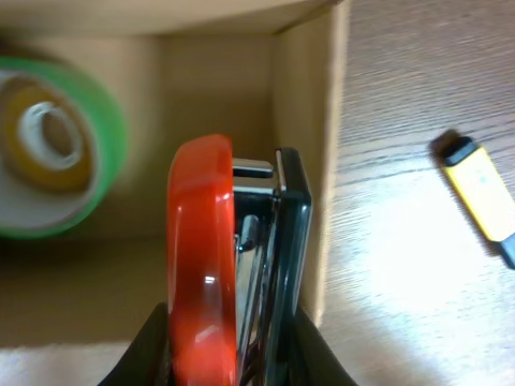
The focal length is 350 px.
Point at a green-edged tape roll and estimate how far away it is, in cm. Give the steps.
Position in the image: (9, 208)
Edge pixels: (20, 59), (20, 237)
Span in the image = 237 - 59 = 178 px
Actual span: about 9.0 cm
Distance from the camera = focal length * actual span / span in the image = 350 * 9.0 / 178 = 17.7 cm
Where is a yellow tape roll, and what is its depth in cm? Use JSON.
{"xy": [23, 95], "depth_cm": 20.1}
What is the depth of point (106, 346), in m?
0.156
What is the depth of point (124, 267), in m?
0.217
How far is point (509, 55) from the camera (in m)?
0.224
